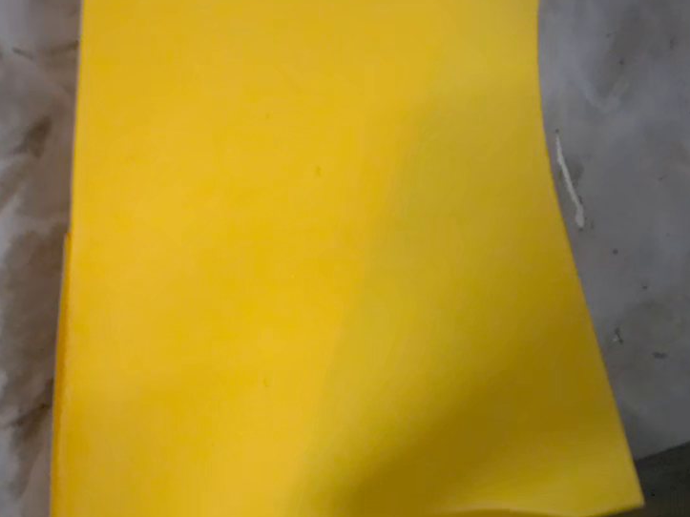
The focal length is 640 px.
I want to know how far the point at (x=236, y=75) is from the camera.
11.4 cm
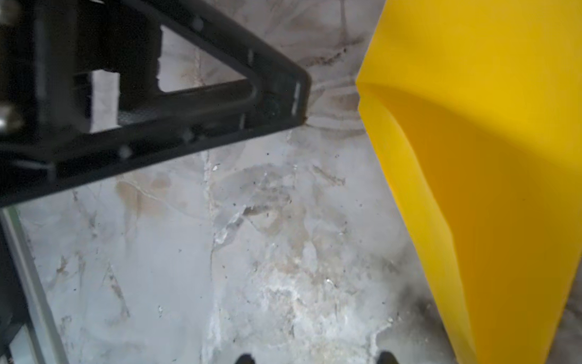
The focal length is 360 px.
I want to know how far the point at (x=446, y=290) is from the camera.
12.8 cm
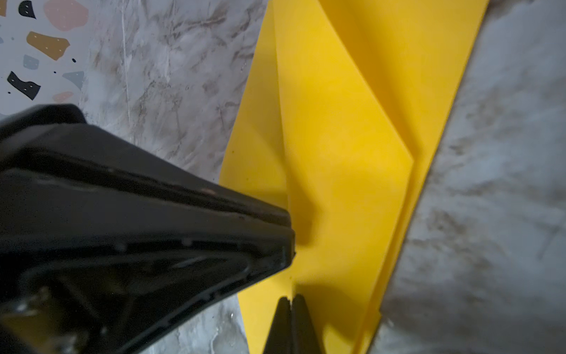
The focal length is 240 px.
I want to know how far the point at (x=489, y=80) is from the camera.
6.1 cm
